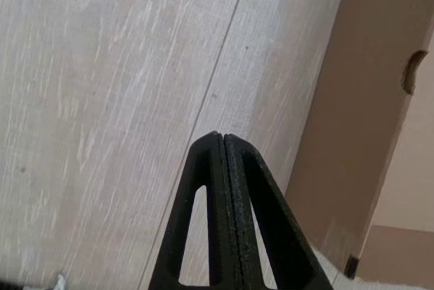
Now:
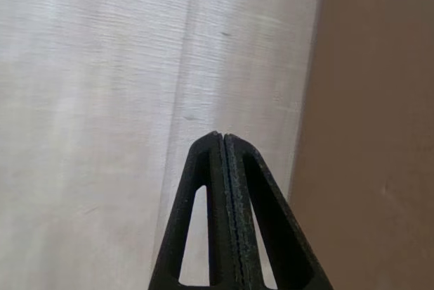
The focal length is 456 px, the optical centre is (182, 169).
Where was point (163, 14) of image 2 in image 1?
[210, 29]
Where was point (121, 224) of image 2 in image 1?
[160, 152]
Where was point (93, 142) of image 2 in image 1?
[153, 98]
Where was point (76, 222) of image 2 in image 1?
[133, 145]
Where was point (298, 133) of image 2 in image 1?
[284, 119]
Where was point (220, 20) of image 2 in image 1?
[245, 38]
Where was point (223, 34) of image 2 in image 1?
[245, 47]
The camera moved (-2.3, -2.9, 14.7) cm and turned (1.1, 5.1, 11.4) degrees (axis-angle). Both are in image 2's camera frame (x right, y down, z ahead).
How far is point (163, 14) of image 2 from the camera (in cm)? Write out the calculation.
Match in image 1: (210, 29)
Lens distortion: small
Without the rotation = (210, 29) rotated by (-1.1, -5.1, -11.4) degrees = (142, 40)
Parallax in y = 40 - 14 = 26 px
Pixels from centre = 40 - 169 = -129 px
Depth = (focal length * move down - pixels from centre * move ahead) / parallax = (456 * (-2.9) - (-129) * 14.7) / 26 = (-1322.4 - (-1896.3)) / 26 = 573.9 / 26 = 22.1 cm
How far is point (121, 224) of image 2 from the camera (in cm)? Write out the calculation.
Match in image 1: (160, 152)
Lens distortion: small
Without the rotation = (160, 152) rotated by (-1.1, -5.1, -11.4) degrees = (117, 169)
Parallax in y = 169 - 224 = -55 px
Pixels from centre = 169 - 169 = 0 px
Depth = (focal length * move down - pixels from centre * move ahead) / parallax = (456 * (-2.9) - 0 * 14.7) / (-55) = (-1322.4 - 0) / (-55) = -1322.4 / (-55) = 24.0 cm
